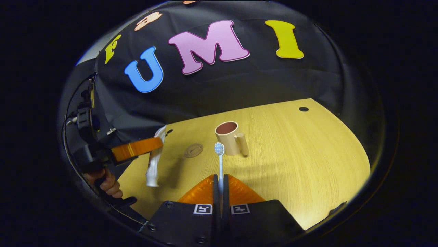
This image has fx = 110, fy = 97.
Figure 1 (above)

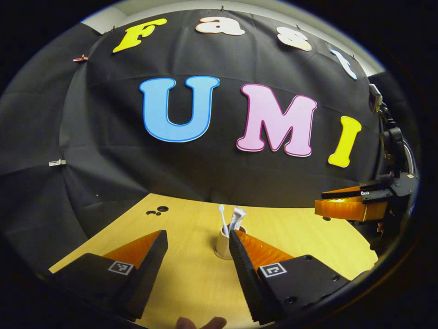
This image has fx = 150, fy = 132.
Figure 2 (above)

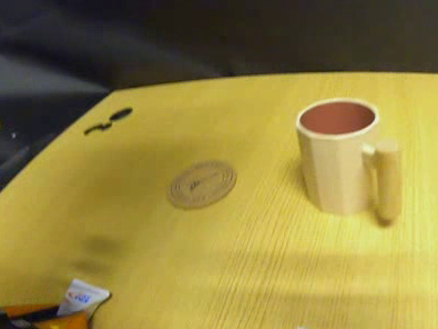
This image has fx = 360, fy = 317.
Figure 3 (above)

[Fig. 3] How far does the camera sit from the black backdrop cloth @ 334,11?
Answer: about 51.8 cm
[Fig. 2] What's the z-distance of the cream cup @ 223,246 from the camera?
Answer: about 37.3 cm
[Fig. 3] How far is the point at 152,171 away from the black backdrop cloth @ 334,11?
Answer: about 40.0 cm
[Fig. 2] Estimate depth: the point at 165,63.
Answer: about 45.0 cm
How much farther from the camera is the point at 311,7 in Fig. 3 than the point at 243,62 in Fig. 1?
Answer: 8.6 cm
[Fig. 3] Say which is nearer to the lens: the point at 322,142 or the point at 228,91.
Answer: the point at 322,142
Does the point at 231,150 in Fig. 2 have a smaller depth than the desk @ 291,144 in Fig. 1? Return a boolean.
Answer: false
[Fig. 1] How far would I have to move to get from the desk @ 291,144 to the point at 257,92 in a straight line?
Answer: about 38.0 cm
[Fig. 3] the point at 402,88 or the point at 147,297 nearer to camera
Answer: the point at 147,297
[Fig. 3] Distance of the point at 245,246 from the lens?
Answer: about 33.1 cm
